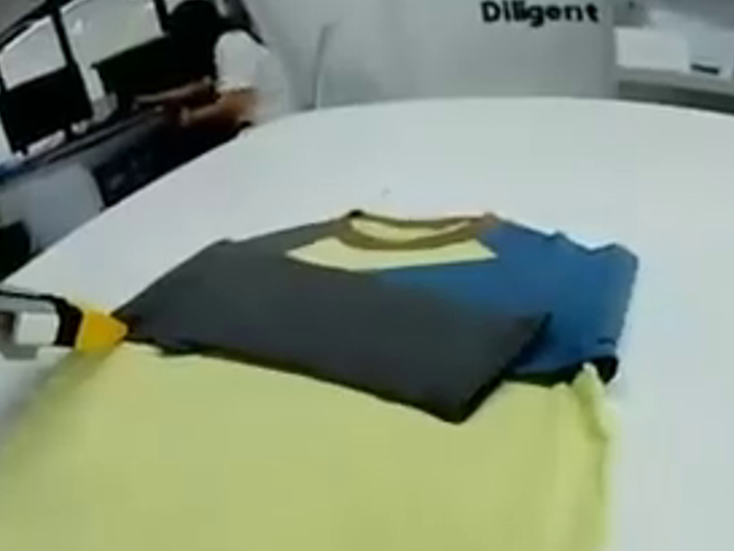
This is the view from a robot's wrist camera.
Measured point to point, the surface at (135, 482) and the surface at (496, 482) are 17.1 cm apart.
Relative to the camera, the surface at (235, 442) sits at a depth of 26.2 cm.
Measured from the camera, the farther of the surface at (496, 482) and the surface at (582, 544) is the surface at (496, 482).
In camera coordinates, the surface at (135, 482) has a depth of 24.7 cm.
